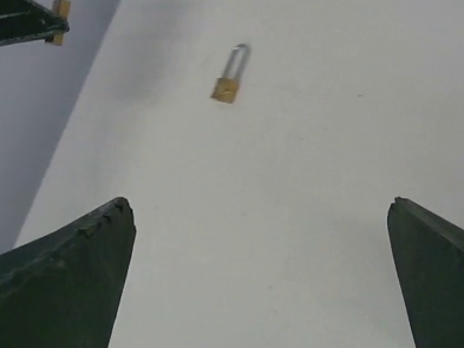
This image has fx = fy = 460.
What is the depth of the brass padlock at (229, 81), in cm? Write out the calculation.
Real size ≈ 7.9 cm
Endpoints: (221, 102), (244, 43)
Size in the image = sqrt((244 - 221)^2 + (102 - 43)^2) = 63 px
Depth = focal length * real size / size in the image = 460 * 7.9 / 63 = 57.7 cm
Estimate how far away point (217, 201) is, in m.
0.498
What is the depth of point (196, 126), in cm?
55.6
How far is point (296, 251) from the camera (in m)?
0.420
